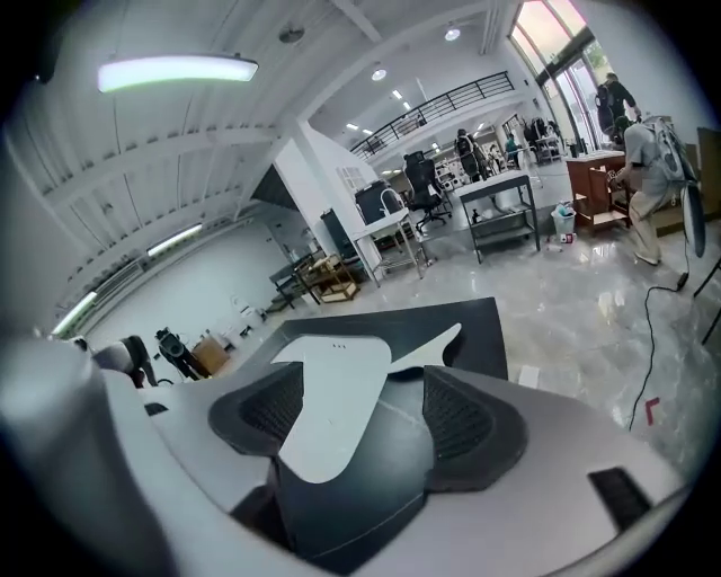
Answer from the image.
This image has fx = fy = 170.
Q1. How far back from the lens is pixel [376, 340] (meters)? Answer in a sentence.
A1. That's 0.37 m.

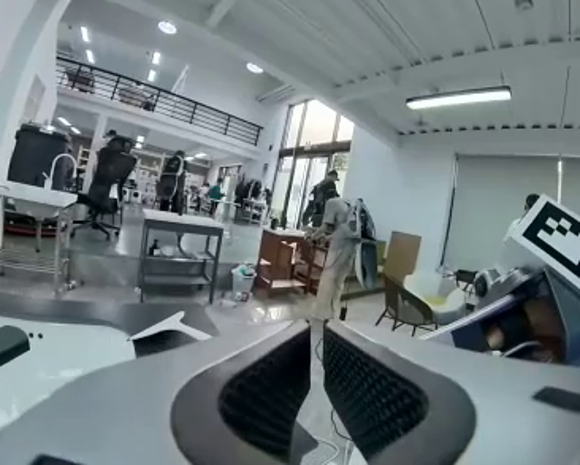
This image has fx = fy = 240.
Q2. How far back from the lens is pixel [373, 122] (meters)? Answer in a sentence.
A2. That's 3.53 m.

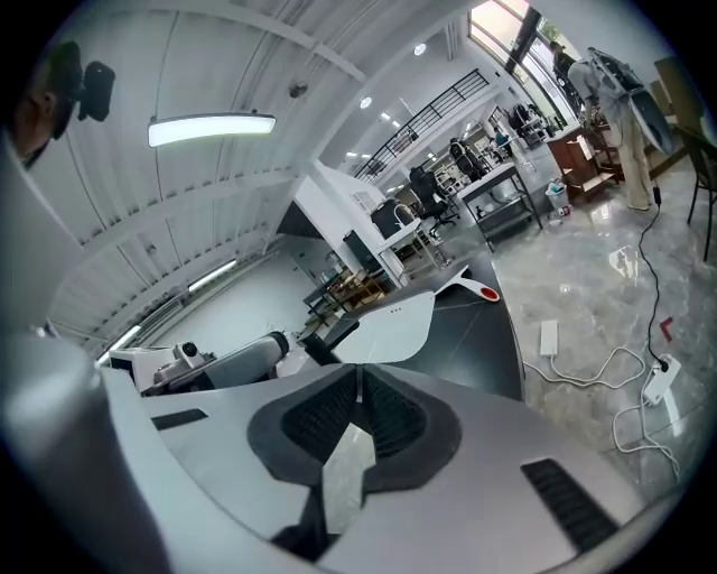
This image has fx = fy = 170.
Q3. How far back from the lens is pixel [325, 346] (meters)? Answer in a sentence.
A3. That's 0.41 m.

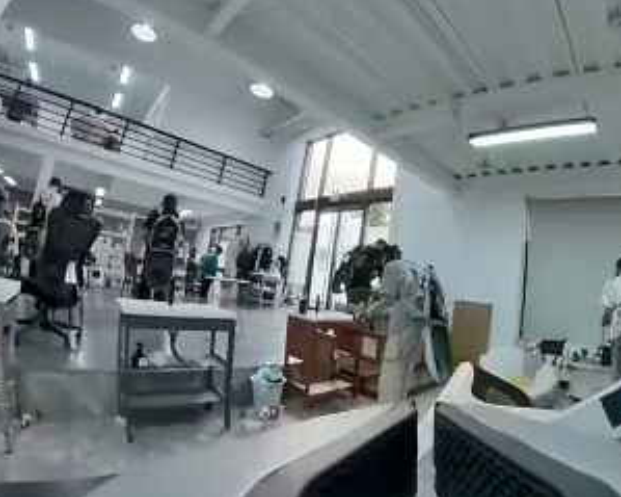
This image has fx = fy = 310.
Q4. How far back from the lens is pixel [314, 102] (meters)? Answer in a sentence.
A4. That's 2.77 m.

